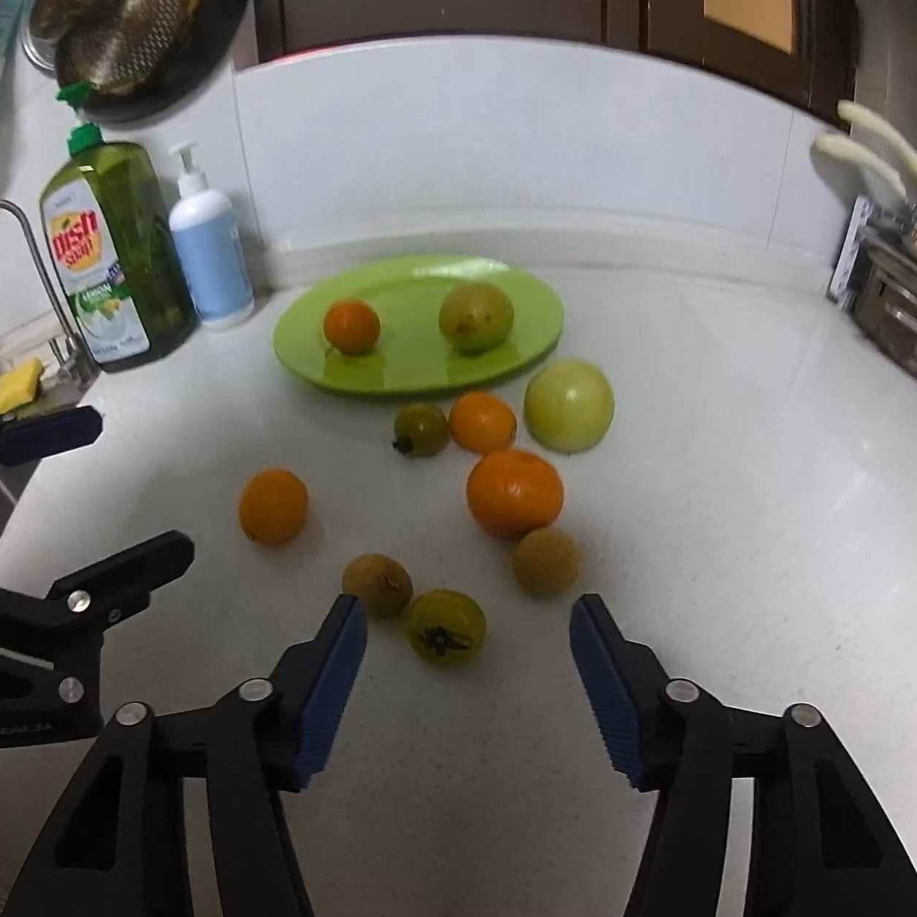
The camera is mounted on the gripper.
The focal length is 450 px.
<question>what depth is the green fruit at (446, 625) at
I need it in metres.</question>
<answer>0.152</answer>
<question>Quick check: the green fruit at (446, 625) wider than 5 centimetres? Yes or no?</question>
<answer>no</answer>
